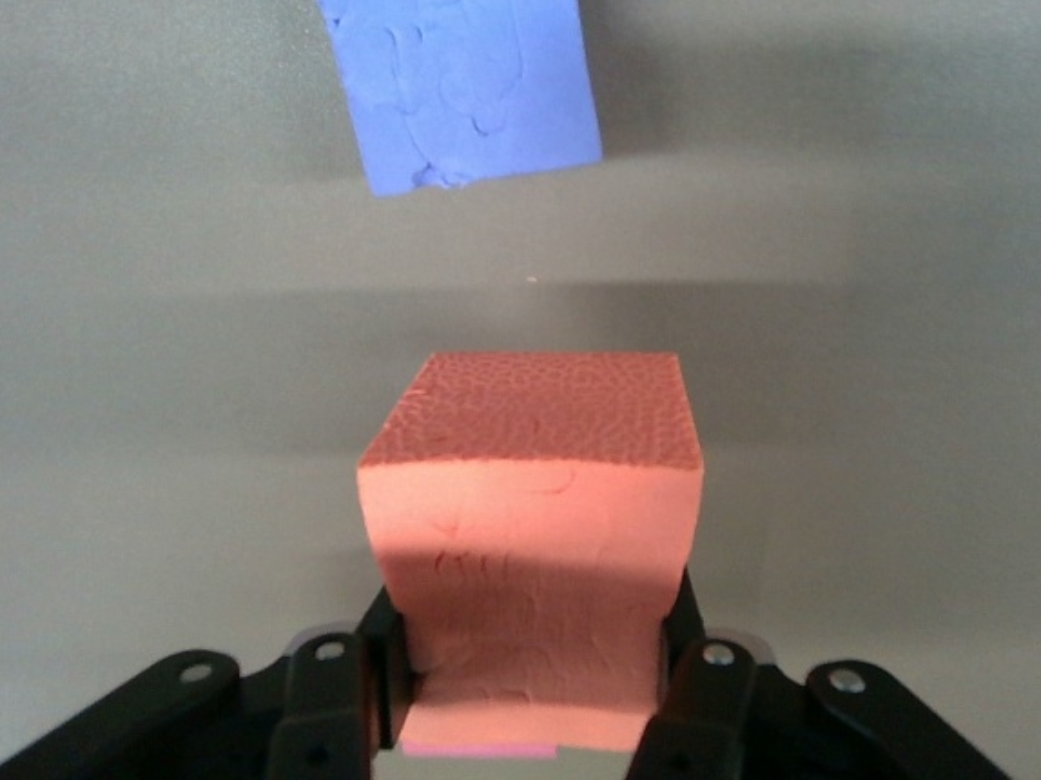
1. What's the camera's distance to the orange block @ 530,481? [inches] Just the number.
4.8
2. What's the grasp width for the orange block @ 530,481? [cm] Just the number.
5.6
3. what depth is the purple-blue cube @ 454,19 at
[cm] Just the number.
16.8
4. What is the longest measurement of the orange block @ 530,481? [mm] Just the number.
83
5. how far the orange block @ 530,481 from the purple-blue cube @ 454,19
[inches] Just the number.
4.5
